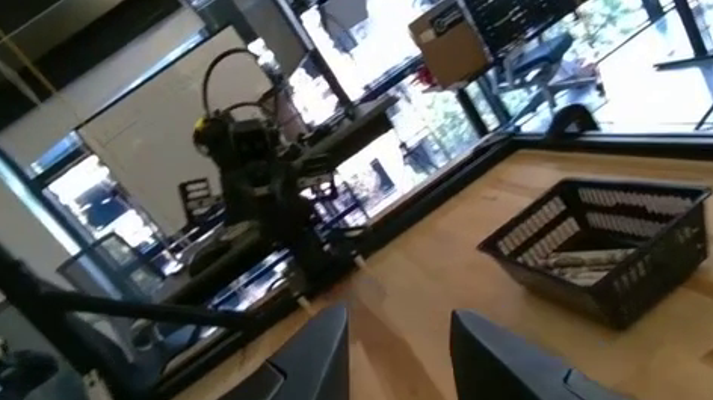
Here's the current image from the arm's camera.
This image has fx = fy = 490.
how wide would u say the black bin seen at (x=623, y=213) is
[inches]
roughly 6.7 in
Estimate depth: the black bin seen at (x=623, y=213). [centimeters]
roughly 40.2 cm
